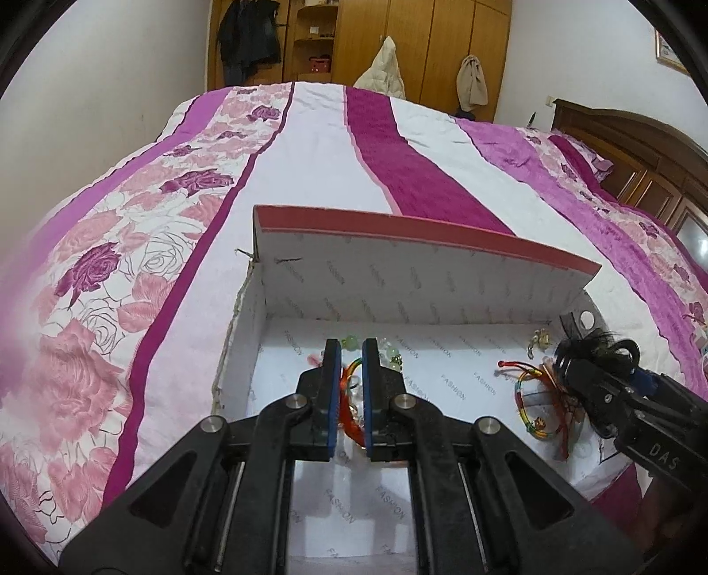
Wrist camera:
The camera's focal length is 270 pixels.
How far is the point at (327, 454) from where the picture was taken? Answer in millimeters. 65 millimeters
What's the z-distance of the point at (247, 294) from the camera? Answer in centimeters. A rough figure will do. 14 centimeters
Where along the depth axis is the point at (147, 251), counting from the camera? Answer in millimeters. 204 millimeters
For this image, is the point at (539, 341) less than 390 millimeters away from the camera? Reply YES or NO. YES
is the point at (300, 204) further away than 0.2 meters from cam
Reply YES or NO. YES
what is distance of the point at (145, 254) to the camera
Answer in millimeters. 199 millimeters
